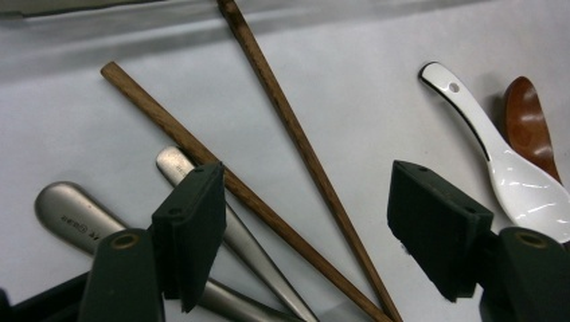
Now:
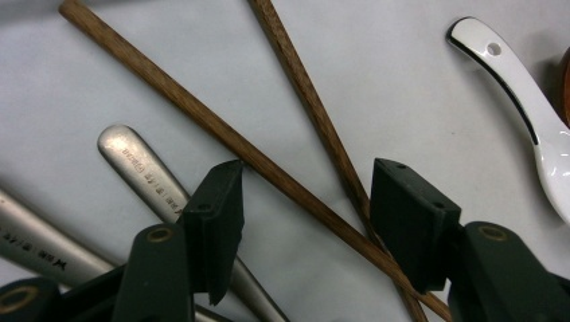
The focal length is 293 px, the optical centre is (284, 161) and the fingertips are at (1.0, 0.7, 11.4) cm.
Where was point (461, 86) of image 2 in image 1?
[431, 115]
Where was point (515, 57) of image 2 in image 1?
[469, 93]
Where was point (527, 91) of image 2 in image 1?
[479, 119]
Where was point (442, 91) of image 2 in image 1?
[417, 119]
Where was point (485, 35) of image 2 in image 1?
[447, 76]
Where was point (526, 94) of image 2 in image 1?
[479, 122]
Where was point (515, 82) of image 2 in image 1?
[470, 112]
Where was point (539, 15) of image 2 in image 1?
[486, 60]
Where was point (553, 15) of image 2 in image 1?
[497, 60]
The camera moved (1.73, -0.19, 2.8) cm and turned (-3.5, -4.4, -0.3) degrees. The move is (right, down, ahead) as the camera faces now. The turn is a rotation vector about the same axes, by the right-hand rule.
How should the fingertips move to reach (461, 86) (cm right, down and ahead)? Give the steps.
Same point in image 1: (431, 115)
Lens distortion: small
Without the rotation = (431, 115) rotated by (3.5, 4.4, 0.3) degrees = (463, 95)
Parallax in y = 95 − 86 = 9 px, too small to triangulate
Depth by eye ≈ 14.0 cm
Right of the camera = (x − centre x) × depth ÷ focal length = (461 − 284) × 14.0 ÷ 293 = 8.5 cm
Down from the camera = (y − centre y) × depth ÷ focal length = (86 − 161) × 14.0 ÷ 293 = -3.6 cm
From the fingertips = (right, down, depth) − fingertips = (8.5, -3.6, 14.0) − (1.0, 0.7, 11.4) = (7.5, -4.3, 2.6) cm
Would closing now pinch that exact spot? no
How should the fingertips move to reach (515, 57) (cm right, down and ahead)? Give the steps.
Same point in image 1: (469, 93)
Lens distortion: small
Without the rotation = (469, 93) rotated by (3.5, 4.4, 0.3) degrees = (506, 71)
Parallax in y = 71 − 57 = 14 px
Pixels from centre = 71 − 161 = -90 px
Depth = (focal length × move down − pixels from centre × move ahead) ÷ parallax = (293 × (-0.19) − (-90) × 2.8) ÷ 14 = (-55.67 − (-252)) ÷ 14 = 196.33 ÷ 14 = 14.0 cm
Right of the camera ≈ 11.2 cm
Down from the camera ≈ -5.1 cm
From the fingertips = (right, down, depth) − fingertips = (11.2, -5.1, 14.0) − (1.0, 0.7, 11.4) = (10.2, -5.8, 2.6) cm
Would closing now pinch that exact spot? no
